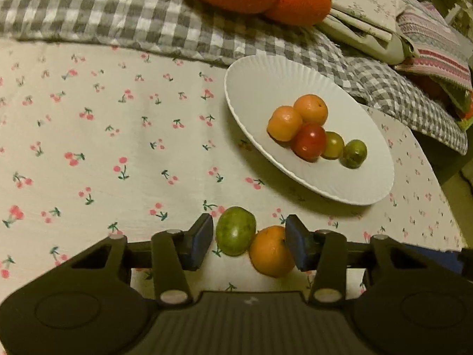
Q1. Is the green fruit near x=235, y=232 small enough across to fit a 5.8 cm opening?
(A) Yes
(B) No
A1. A

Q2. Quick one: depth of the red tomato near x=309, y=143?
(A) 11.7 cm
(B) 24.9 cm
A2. B

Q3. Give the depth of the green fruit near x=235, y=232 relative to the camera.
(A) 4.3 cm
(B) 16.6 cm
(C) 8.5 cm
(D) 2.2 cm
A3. B

